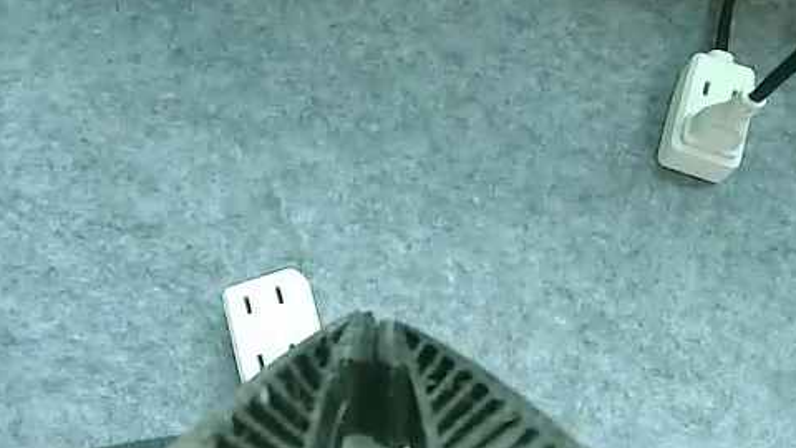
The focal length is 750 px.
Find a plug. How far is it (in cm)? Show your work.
Position in the image: (712, 110)
Endpoints: (688, 173), (734, 59)
Size in pixels = √((734 - 688)² + (173 - 59)²) = 123 px
Actual size ≈ 4.6 cm
Depth = focal length · actual size / size in pixels = 750 · 4.6 / 123 = 28.0 cm
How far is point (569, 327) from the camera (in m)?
0.27
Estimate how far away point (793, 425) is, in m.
0.27
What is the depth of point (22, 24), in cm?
28.2
